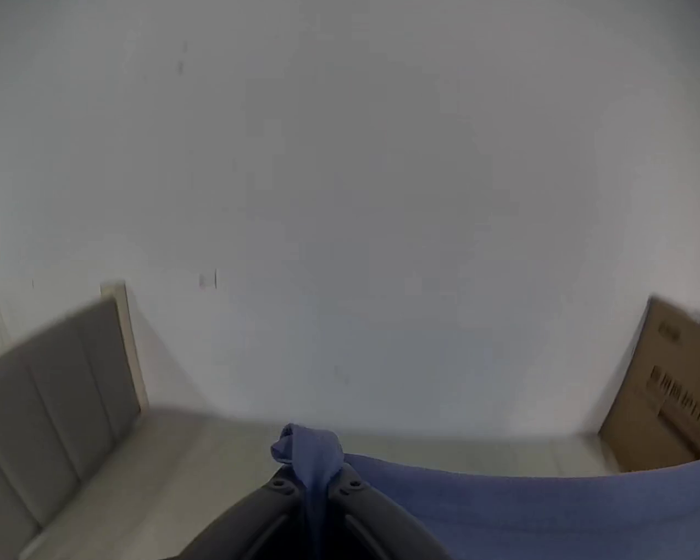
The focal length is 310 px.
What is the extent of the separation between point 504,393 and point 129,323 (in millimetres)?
1026

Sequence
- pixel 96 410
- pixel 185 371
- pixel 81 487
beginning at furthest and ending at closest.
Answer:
pixel 185 371
pixel 96 410
pixel 81 487

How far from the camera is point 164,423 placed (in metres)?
0.665

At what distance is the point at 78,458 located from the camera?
1.392 ft

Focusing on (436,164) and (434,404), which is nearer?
(436,164)

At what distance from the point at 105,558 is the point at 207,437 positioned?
399mm

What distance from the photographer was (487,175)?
61.7cm

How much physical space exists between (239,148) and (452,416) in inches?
32.64

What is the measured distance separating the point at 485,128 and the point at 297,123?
39.5 centimetres

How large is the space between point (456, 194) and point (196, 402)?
84.5cm

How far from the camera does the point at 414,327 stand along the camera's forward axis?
695 millimetres

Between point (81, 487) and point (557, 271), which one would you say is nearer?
point (81, 487)

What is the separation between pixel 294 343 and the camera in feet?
2.339

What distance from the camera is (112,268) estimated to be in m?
0.674

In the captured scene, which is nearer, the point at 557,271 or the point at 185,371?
the point at 557,271

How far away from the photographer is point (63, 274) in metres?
0.677

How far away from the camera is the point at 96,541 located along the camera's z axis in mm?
287

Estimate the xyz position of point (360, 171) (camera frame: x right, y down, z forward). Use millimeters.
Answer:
(25, -225, 627)

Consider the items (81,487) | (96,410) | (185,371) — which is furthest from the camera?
(185,371)

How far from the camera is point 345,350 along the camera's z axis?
0.714m

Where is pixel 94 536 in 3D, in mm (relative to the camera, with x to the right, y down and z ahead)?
(-464, 451, 294)

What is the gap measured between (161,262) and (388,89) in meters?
0.650

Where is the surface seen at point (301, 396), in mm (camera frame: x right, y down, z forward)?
(-120, 293, 743)
